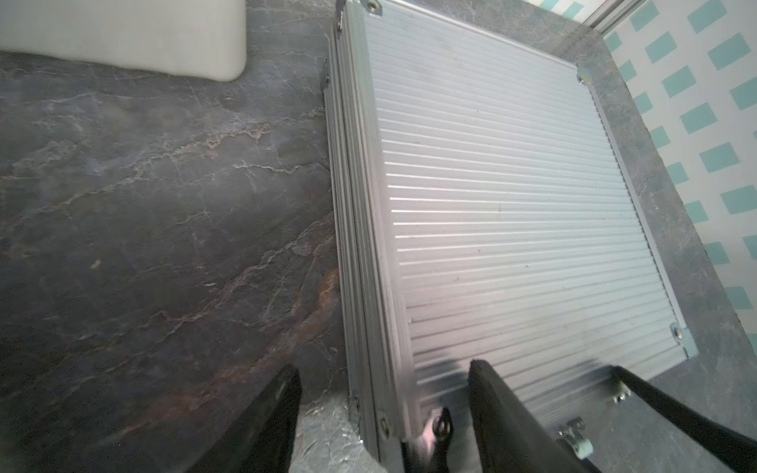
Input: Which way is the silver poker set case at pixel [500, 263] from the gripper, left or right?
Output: right
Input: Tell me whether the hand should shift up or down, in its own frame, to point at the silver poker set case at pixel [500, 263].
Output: up
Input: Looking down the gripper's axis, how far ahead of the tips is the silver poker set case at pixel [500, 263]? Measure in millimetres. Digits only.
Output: 40
